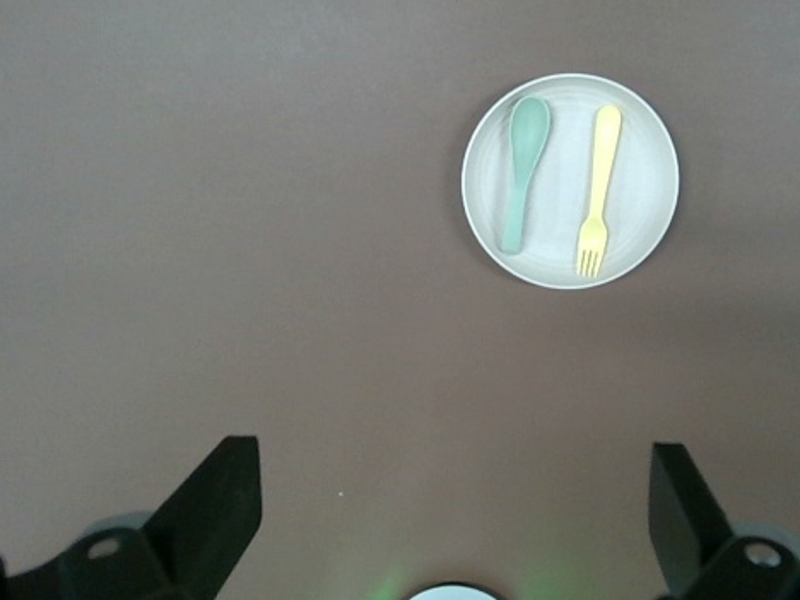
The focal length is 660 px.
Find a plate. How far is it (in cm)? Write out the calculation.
Location: (641, 197)
Opposite edges: (462, 181), (679, 181)
Span in pixels = 679 - 462 = 217 px
Actual span: about 20.3 cm
Distance = focal length * actual span / span in pixels = 660 * 20.3 / 217 = 61.7 cm
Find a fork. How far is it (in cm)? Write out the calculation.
Location: (607, 120)
Opposite edges: (587, 275), (612, 106)
Span in pixels = sqrt((612 - 587)^2 + (275 - 106)^2) = 171 px
Actual span: about 16.1 cm
Distance = focal length * actual span / span in pixels = 660 * 16.1 / 171 = 62.1 cm
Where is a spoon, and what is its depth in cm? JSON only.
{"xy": [532, 111], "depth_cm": 60.6}
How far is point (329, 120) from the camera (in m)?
0.627
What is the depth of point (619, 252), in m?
0.636
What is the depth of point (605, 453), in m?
0.673
